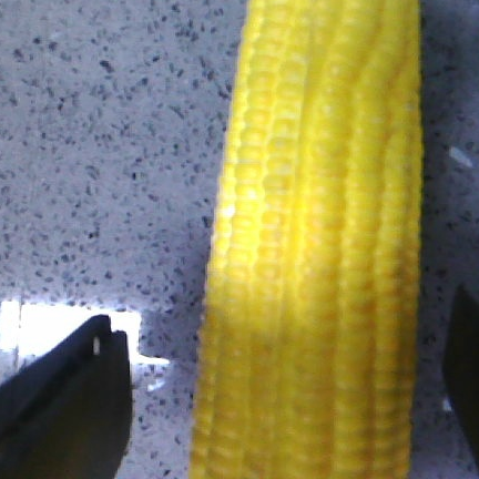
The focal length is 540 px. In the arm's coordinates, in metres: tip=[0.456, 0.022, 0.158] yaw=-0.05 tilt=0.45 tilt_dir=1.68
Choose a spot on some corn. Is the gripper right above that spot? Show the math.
Corn: at (307, 367)
Where the gripper would land: (287, 349)
Offset right in the image ≈ 0.004 m
Offset up in the image ≈ -0.003 m
Image right, in the arm's axes = (cos(yaw), sin(yaw)) = (cos(-0.05), sin(-0.05)) = (0.999, -0.050)
Image up, in the arm's axes = (-sin(yaw), cos(yaw)) = (0.050, 0.999)
Move = offset right × image right + offset up × image up = 0.004 × (0.999, -0.050) + (-0.003) × (0.050, 0.999) = (0.004, -0.003) m
Goal = tip + move = (0.456, 0.022) + (0.004, -0.003) = (0.460, 0.019) m
Length of the move = √(0.004² + (-0.003)²) = 0.005 m
Lined up (within 0.02 m)? 0.005 < 0.02, so yes
